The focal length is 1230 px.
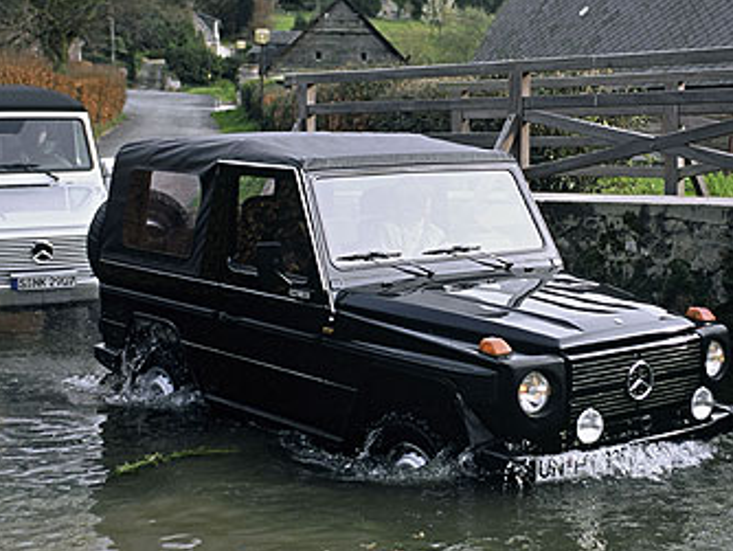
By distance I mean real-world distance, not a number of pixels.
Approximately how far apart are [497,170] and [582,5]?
34.8 metres

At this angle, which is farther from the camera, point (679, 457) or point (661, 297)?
point (661, 297)

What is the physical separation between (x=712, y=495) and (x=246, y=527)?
2.57 metres

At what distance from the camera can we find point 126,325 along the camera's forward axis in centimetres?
847

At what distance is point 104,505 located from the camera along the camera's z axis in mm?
6480

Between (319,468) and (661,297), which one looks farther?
(661,297)

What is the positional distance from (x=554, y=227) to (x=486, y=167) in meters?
4.14

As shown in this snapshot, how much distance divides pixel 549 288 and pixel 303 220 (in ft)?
4.69

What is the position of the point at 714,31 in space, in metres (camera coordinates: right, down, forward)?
(9.79, -6.86, 34.42)

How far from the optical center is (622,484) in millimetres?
6821

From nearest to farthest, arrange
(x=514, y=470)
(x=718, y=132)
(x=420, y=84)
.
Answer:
1. (x=514, y=470)
2. (x=718, y=132)
3. (x=420, y=84)

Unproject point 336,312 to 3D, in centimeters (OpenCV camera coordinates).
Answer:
(-16, 20, 658)

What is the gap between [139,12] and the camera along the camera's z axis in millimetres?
41956

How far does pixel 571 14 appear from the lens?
41011 millimetres

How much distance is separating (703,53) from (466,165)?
3407 mm

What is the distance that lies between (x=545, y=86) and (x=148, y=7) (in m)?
31.6

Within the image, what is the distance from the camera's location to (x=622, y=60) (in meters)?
10.8

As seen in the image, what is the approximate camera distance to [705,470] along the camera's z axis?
7.24m

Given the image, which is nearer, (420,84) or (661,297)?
(661,297)

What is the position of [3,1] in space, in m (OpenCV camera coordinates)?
(-12.20, -9.21, 40.93)

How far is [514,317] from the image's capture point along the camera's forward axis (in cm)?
623

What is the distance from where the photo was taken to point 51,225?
10.8 metres

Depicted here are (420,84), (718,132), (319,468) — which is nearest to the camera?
(319,468)
